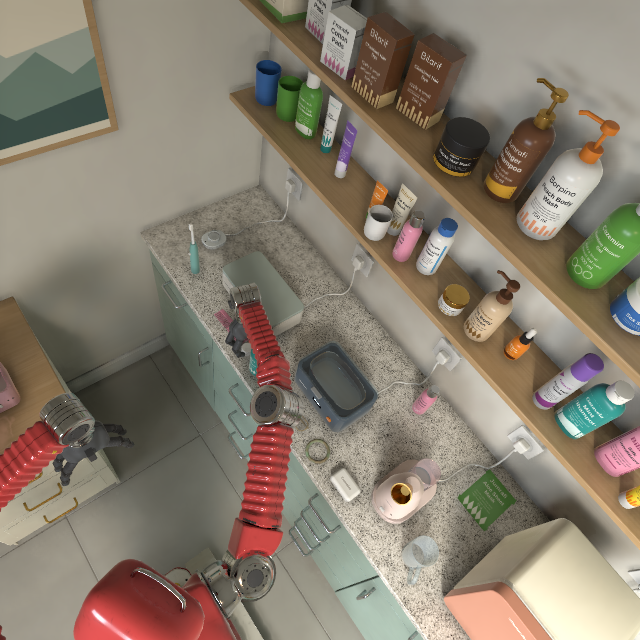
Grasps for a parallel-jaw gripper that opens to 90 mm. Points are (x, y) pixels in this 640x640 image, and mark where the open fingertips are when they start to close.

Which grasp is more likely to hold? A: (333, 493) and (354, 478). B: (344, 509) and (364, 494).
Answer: A

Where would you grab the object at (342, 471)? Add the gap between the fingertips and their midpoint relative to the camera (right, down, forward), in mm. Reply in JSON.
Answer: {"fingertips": [[333, 493], [353, 476]], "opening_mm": 75, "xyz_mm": [67, 461, 1422]}

